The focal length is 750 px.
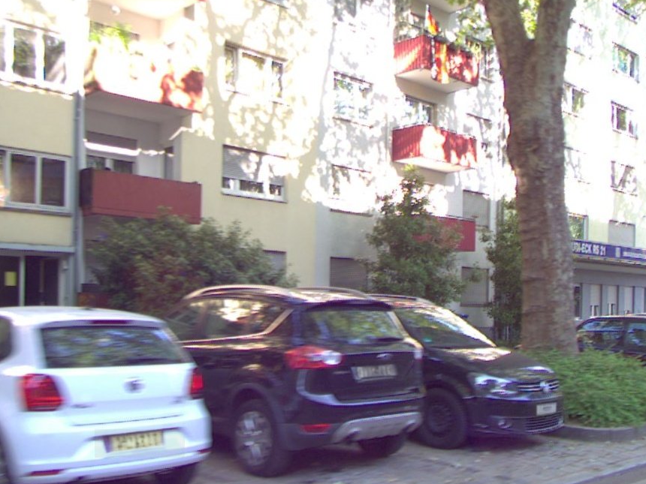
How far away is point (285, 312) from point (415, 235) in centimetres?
1820

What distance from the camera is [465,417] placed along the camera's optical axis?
7.98 meters

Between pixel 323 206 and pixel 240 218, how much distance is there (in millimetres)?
3276

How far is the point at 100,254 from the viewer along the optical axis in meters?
15.6

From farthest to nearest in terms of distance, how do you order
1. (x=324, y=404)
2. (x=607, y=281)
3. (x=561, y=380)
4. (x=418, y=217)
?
(x=607, y=281) > (x=418, y=217) > (x=561, y=380) > (x=324, y=404)

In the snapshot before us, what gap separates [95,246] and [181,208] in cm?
339

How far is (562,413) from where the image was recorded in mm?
8510

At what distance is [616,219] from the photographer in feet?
122

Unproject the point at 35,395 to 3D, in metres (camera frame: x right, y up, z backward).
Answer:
(-1.95, -1.00, -4.87)

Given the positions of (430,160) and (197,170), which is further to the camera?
(430,160)

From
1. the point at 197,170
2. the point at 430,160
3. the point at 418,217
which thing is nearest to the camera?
the point at 197,170

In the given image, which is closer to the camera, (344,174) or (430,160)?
(344,174)

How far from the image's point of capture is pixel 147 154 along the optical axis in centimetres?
2017

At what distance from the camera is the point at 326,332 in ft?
21.3

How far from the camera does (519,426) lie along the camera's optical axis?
795 centimetres

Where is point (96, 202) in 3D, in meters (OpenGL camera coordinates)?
(-5.22, 0.88, -16.94)

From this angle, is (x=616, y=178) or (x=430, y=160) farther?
(x=616, y=178)

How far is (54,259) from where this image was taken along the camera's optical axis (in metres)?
17.8

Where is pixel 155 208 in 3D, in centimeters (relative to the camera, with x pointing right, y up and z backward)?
(-408, 79, -1795)

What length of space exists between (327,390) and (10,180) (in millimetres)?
16506

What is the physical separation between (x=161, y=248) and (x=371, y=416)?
9797 mm

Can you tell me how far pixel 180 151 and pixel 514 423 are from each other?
13632 millimetres

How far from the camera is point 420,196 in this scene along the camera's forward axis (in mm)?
21738
